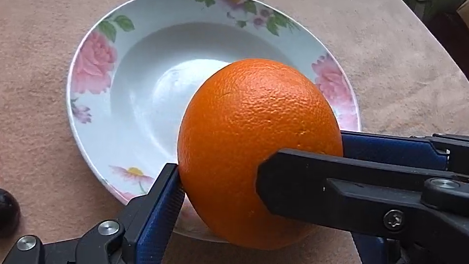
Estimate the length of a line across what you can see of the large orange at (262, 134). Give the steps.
Real span ≈ 6.6 cm
Edges: (222, 238), (289, 67)
Apparent span = √((289 - 222)² + (238 - 67)²) = 184 px
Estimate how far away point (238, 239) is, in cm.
9.3
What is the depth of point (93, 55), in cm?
15.3
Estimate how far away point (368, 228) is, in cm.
5.9
